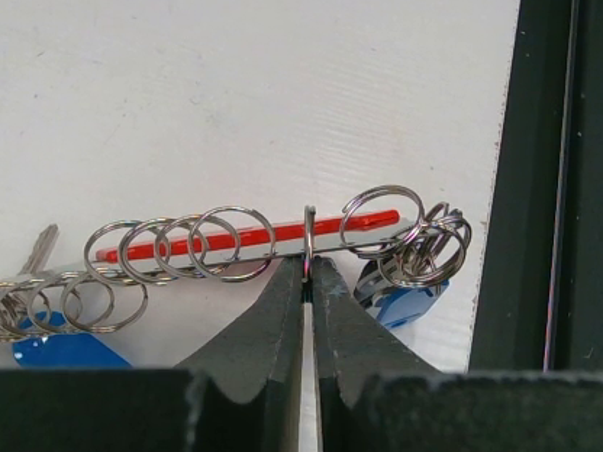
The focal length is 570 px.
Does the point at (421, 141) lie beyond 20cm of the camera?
yep
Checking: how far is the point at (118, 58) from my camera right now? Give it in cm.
27.2cm
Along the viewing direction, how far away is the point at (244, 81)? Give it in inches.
10.7in
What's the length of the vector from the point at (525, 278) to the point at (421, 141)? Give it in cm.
7.7cm
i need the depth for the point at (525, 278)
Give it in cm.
24.0cm
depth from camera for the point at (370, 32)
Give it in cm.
29.0cm
